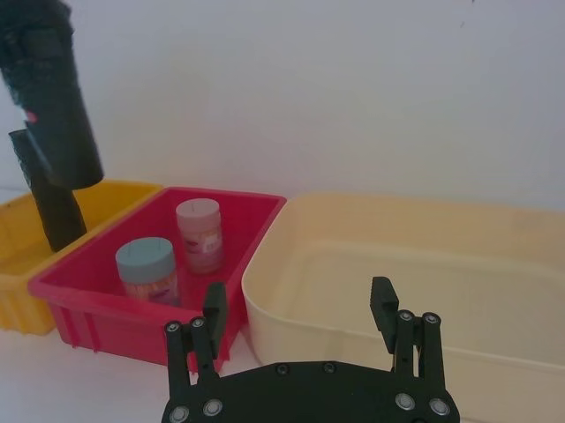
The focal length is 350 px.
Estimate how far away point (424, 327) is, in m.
0.14
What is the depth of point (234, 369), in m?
0.30
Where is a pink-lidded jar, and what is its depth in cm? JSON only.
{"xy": [199, 219], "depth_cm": 38.7}
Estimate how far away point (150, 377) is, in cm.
29.3
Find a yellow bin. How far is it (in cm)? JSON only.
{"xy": [26, 255], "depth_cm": 45.6}
